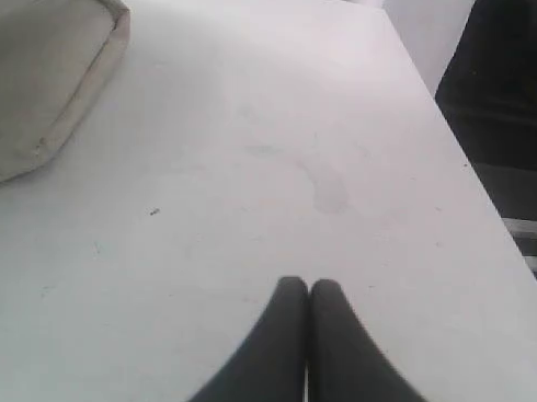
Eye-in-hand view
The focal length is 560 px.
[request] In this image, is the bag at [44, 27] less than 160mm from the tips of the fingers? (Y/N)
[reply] N.
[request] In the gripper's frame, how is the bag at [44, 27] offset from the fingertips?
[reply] Left 171mm / up 34mm / forward 286mm.
